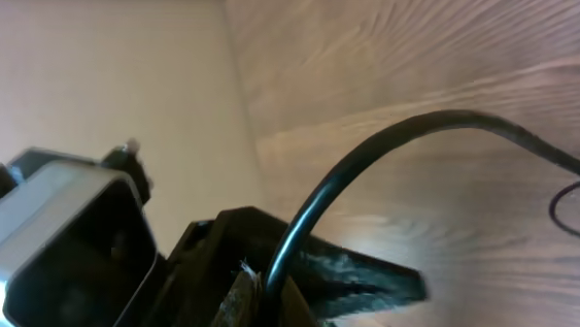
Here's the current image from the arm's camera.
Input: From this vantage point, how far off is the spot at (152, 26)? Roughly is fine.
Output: 31 inches
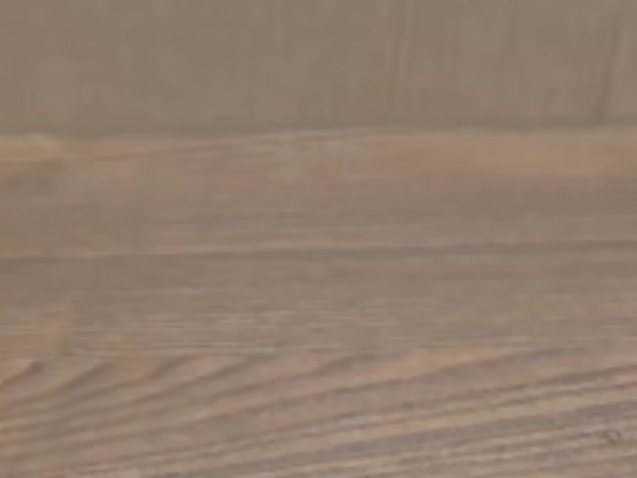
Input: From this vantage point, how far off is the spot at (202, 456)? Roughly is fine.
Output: 14 inches
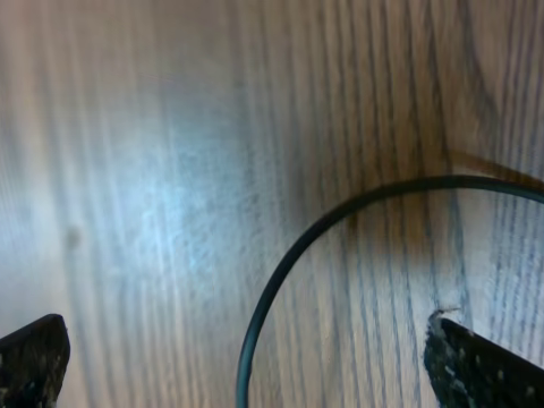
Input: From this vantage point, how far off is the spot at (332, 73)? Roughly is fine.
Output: 5 inches
